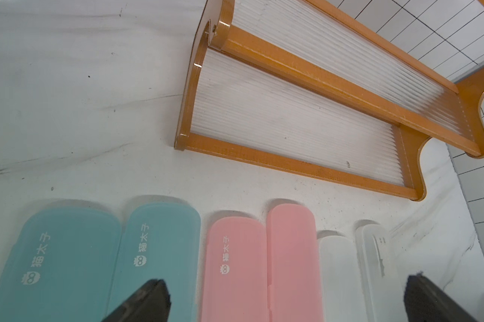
How far does the arm still need to advance before the fingertips are even with the teal case seen at (160, 239)? I need it in centimeters. Use a full sentence.
Answer:
The teal case seen at (160, 239) lies ahead of the gripper tips, along the gripper axis, by 13 cm.
The teal case seen at (160, 239) sits on which side of the fingers, left or right? Use a full sentence.
Answer:
Measured against the claw, the teal case seen at (160, 239) lies left.
